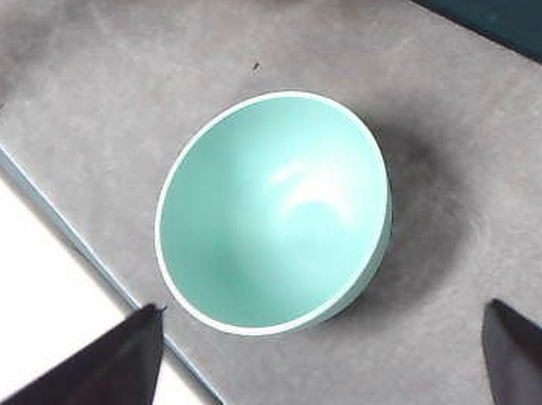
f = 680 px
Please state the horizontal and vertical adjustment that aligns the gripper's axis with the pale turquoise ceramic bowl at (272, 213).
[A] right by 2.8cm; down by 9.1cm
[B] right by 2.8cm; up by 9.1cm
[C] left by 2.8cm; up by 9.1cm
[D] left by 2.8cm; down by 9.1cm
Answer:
D
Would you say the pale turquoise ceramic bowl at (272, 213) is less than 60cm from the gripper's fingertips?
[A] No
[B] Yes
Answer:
B
